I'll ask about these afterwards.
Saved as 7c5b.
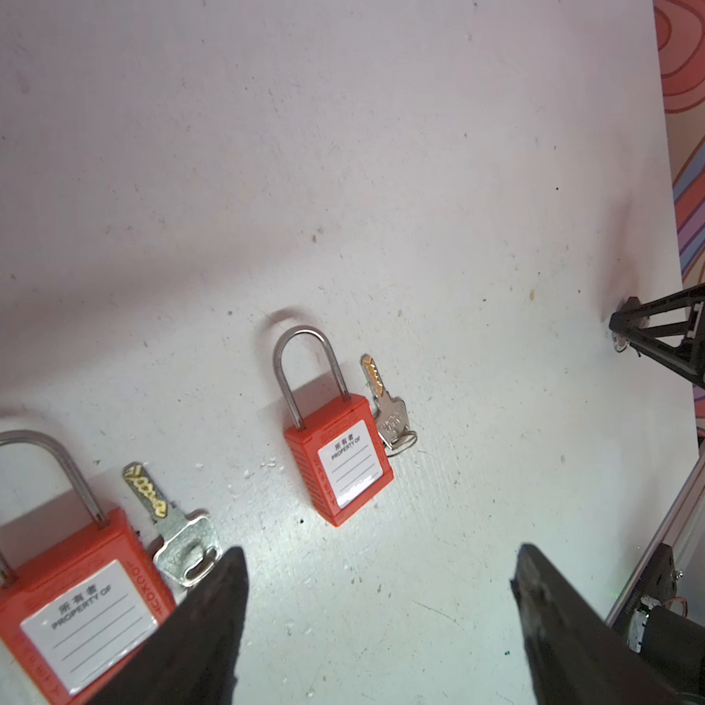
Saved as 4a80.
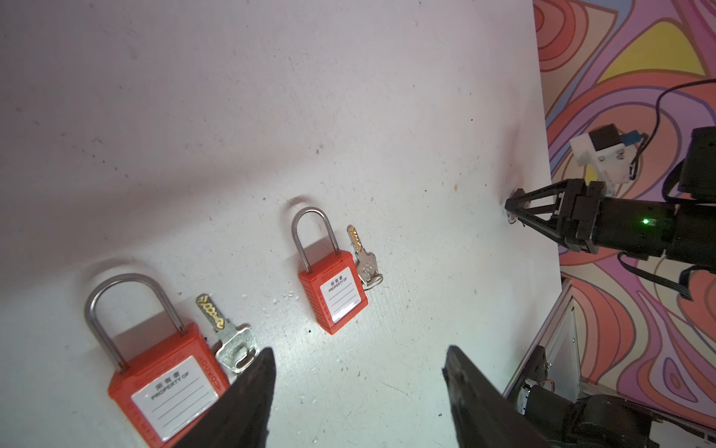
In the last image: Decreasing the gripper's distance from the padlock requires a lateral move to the left.
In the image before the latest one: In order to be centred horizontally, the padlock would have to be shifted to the right.
